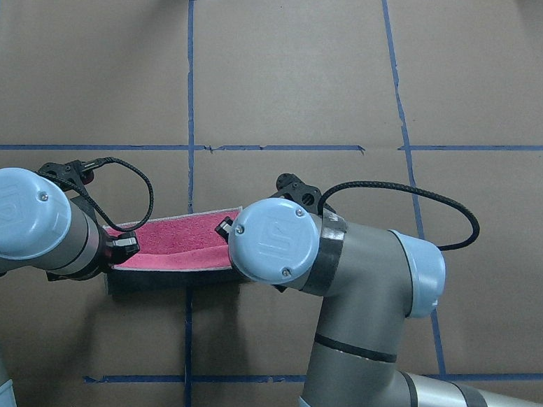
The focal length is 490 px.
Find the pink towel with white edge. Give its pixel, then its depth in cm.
(192, 241), 82.7 cm
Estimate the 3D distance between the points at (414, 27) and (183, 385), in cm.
82.1
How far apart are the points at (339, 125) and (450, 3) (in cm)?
38.9
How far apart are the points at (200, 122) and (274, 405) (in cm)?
50.4
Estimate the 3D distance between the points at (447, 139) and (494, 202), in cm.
13.9
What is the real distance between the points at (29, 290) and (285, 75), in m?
0.61
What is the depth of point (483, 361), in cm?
76.9
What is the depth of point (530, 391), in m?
0.76
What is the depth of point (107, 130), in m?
0.91
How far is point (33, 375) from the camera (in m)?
0.76
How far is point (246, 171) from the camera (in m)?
0.89
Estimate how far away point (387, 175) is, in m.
0.89
